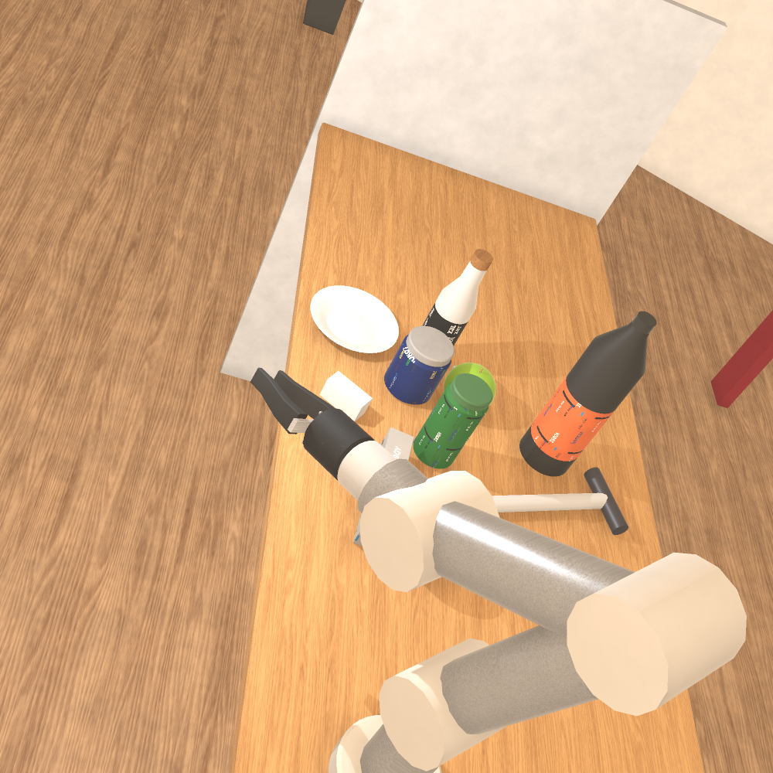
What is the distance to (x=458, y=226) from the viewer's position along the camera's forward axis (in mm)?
2010

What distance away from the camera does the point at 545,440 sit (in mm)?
1591

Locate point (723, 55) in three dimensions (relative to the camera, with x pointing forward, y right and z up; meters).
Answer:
(3.869, 1.255, 1.234)

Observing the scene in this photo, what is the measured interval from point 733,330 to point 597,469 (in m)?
2.206

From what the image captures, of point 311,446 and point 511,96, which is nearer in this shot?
point 311,446

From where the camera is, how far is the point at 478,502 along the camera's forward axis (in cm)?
103.2

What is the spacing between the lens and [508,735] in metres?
1.285

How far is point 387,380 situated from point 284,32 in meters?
2.644

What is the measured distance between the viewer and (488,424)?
165.8 cm

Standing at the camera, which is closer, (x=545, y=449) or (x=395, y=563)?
(x=395, y=563)

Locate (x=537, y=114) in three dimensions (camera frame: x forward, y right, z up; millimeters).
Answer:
(2058, 300, 539)

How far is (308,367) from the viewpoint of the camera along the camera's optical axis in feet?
5.223

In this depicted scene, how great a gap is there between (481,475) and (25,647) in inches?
37.62

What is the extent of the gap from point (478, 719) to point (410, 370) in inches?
27.10

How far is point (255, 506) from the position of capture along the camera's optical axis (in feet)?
7.700

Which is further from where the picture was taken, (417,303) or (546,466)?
(417,303)

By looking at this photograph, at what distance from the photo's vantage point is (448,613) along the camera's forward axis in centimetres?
137.7
